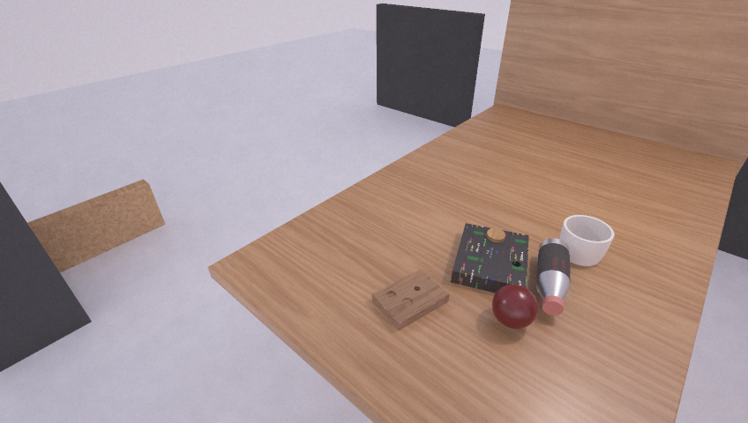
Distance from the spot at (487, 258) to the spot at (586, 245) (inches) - 6.9 inches
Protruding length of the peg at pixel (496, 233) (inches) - 0.3 inches
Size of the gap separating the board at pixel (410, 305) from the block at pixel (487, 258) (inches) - 1.3 inches
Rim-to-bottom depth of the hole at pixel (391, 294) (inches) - 0.2 inches
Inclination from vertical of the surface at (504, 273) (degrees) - 90°
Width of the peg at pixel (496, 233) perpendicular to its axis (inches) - 1.4 inches
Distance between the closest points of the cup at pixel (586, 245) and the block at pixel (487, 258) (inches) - 2.2 inches
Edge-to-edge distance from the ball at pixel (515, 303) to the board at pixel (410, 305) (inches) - 2.7 inches
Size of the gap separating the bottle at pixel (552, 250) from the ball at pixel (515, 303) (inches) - 0.6 inches
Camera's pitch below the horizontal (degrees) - 35°
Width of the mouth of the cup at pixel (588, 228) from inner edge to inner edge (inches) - 3.0 inches
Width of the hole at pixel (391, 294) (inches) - 0.6 inches
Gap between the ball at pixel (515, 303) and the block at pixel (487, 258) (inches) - 0.8 inches
